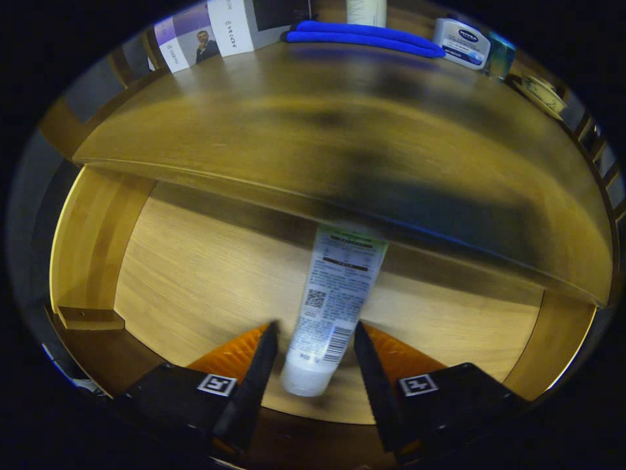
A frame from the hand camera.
the spot at pixel (450, 277) range from camera (cm): 15
the spot at pixel (458, 323) distance to camera (cm): 14
estimated 3D distance, the spot at pixel (485, 277) to the spot at pixel (246, 252) (cm): 22
range the spot at pixel (458, 323) to the spot at pixel (186, 208) (cm): 28
